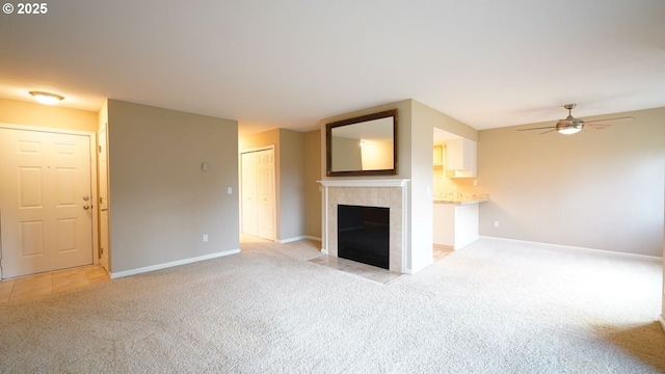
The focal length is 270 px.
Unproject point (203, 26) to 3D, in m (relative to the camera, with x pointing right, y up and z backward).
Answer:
(-0.97, 1.20, -2.05)

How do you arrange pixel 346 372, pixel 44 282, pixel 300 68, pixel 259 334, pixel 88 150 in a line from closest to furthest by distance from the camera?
pixel 346 372 < pixel 259 334 < pixel 300 68 < pixel 44 282 < pixel 88 150

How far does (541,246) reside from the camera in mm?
5465

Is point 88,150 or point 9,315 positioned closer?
point 9,315

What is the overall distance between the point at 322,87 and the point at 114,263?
3680 millimetres

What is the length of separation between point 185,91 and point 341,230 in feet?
10.4

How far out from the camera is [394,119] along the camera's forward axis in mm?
4004

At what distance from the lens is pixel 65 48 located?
7.72ft

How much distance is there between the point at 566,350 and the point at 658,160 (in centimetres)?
455

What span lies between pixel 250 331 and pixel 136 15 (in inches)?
102

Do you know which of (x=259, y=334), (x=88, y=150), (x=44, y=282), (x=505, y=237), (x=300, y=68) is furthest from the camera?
(x=505, y=237)

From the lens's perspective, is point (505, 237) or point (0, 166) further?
point (505, 237)

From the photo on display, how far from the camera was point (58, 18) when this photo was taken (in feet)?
6.31

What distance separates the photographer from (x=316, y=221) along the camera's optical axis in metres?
6.22

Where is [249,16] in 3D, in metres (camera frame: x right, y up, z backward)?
(-0.58, 1.20, -1.93)

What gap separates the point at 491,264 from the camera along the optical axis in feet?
14.3

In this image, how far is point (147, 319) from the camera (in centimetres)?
263

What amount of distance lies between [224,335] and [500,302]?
2827mm

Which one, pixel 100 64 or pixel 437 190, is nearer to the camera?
pixel 100 64

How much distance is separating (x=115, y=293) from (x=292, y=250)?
2705 millimetres

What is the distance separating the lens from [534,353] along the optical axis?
2.10 m

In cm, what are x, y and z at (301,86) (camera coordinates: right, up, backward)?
(-38, 124, -338)

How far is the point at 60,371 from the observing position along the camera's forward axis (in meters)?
1.90
